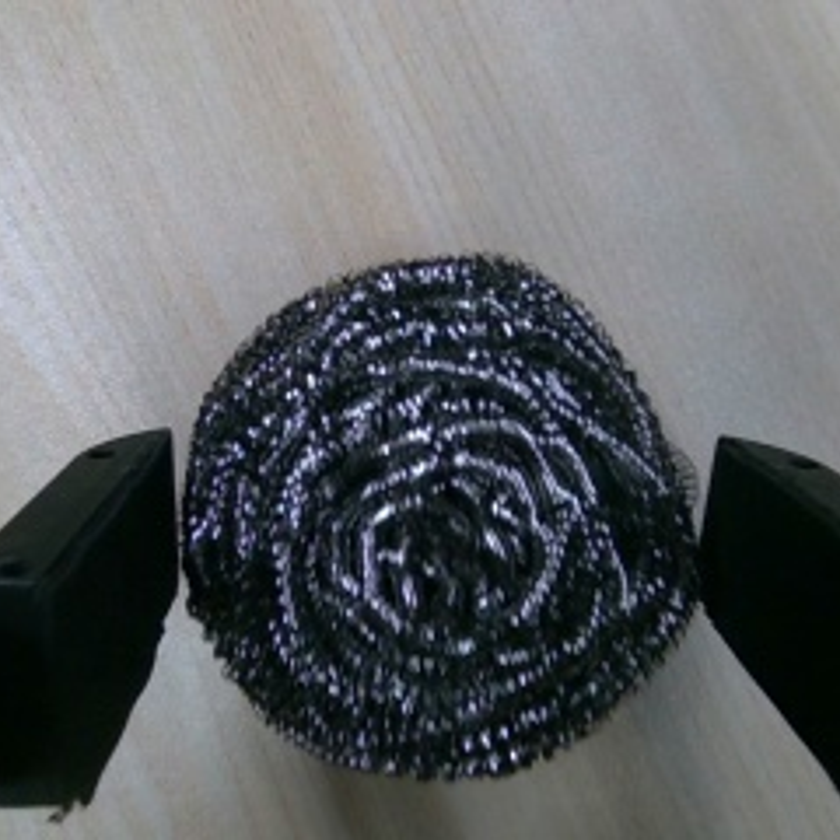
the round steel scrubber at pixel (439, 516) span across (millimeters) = 54
